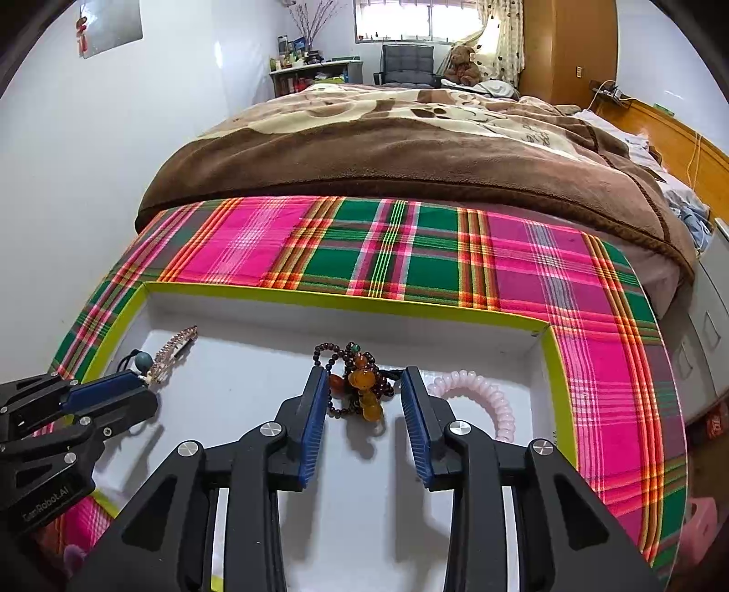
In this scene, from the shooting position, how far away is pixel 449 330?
0.469 ft

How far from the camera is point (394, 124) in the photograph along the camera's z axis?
0.613 meters

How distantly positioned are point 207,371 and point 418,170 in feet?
1.673

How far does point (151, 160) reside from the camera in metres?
1.042

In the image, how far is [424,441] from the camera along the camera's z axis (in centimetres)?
7.5

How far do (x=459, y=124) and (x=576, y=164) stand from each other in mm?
351

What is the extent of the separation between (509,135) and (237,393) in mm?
928

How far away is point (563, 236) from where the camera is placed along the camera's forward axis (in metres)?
0.223

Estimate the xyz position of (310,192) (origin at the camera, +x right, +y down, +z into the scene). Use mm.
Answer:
(-106, -233, 537)

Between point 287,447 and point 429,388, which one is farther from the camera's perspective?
point 429,388

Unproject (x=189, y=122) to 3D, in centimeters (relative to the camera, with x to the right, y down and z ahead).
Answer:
(-105.8, -112.9, 120.1)

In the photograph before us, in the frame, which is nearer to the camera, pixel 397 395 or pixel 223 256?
pixel 397 395

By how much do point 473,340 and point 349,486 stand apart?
98mm

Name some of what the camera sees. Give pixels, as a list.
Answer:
- pink coil hair tie (483, 396)

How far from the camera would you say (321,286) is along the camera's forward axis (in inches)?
7.79

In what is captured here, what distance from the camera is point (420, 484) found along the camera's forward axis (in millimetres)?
110

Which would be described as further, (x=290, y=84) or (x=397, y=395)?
(x=290, y=84)

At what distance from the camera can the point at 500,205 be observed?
1.553 ft
